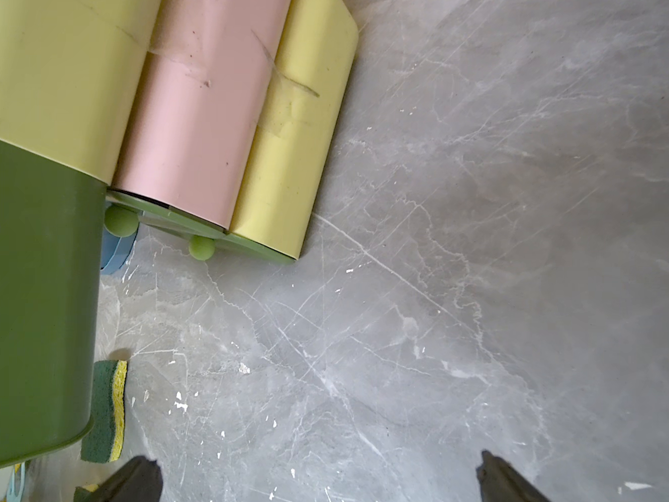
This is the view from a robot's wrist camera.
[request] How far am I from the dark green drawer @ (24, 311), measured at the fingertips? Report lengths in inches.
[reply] Estimated at 5.6 in.
